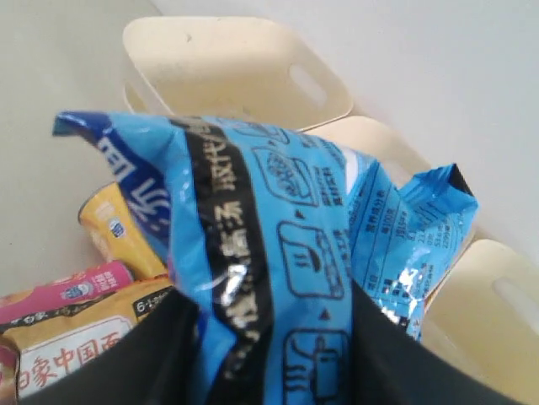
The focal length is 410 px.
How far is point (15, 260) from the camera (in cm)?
37.1
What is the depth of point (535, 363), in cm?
43.7
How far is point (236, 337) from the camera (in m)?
0.072
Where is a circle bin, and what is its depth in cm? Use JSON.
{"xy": [240, 67], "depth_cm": 56.2}
